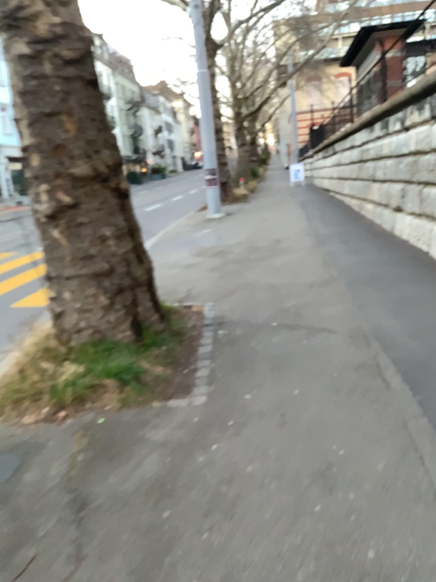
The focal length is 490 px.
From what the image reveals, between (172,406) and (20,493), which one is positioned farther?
(172,406)

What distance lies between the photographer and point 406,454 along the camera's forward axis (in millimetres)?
2402

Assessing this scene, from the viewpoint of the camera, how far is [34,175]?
365 centimetres

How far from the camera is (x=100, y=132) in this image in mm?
3838

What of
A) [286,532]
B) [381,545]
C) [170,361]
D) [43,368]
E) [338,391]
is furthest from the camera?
[170,361]

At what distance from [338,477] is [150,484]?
3.02ft

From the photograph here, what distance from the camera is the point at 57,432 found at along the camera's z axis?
3.03 m

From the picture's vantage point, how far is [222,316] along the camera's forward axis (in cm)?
485

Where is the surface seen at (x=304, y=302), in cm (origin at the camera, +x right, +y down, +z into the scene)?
(88, 18, 493)

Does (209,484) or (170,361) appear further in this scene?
(170,361)

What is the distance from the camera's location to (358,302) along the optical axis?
15.6ft

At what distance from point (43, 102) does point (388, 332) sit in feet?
10.5

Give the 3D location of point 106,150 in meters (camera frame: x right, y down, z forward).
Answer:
(-0.88, -1.07, 3.89)

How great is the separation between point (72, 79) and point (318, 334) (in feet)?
9.10

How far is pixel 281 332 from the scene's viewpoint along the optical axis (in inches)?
168

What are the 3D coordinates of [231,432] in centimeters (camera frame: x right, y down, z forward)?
(8, 85, 284)

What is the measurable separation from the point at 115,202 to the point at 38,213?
61cm

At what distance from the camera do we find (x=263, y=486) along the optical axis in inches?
91.1

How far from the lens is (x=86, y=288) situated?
3832mm

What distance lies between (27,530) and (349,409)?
1819mm

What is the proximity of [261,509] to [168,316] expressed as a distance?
2896mm

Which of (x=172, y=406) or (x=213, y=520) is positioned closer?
(x=213, y=520)

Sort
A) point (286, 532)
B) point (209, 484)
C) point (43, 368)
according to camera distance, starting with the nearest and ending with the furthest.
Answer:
point (286, 532) < point (209, 484) < point (43, 368)
